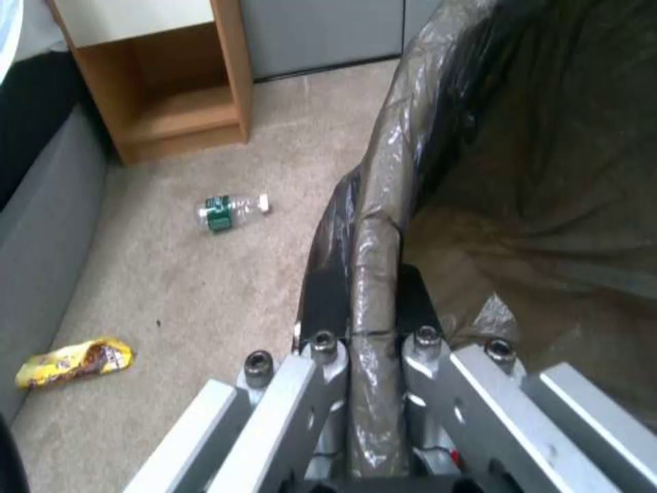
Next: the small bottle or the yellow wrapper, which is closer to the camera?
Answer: the yellow wrapper
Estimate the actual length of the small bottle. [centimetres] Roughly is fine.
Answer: ~18 cm
